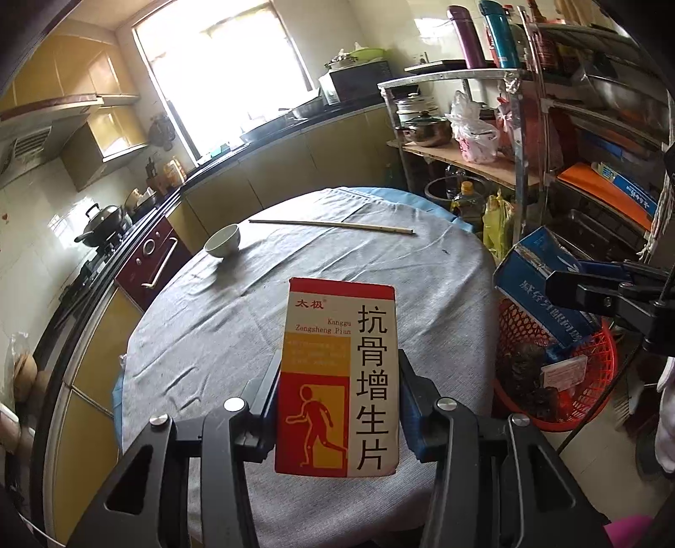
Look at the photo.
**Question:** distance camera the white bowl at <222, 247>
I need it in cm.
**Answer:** roughly 62.2 cm

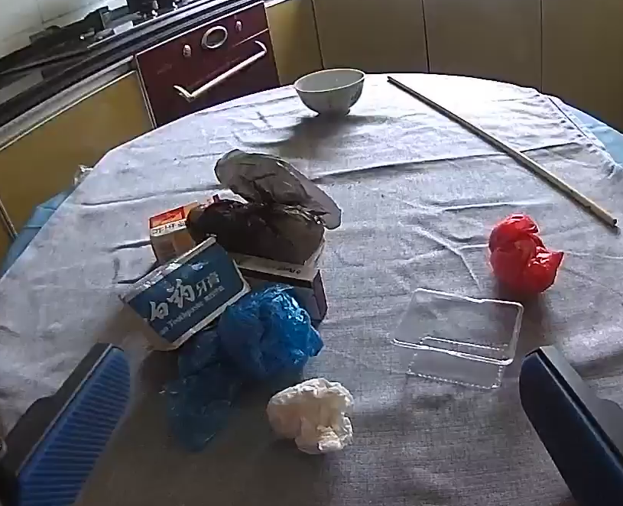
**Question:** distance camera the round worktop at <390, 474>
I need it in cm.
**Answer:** roughly 27.2 cm

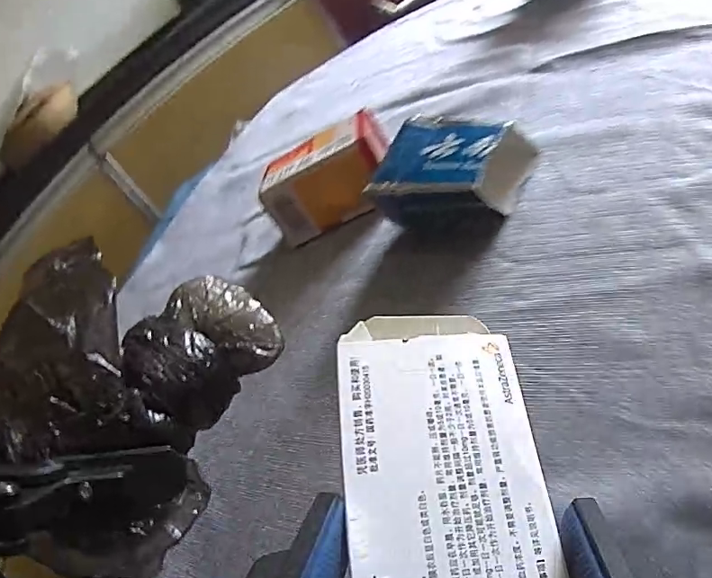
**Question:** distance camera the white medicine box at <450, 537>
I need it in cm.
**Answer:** roughly 10.4 cm

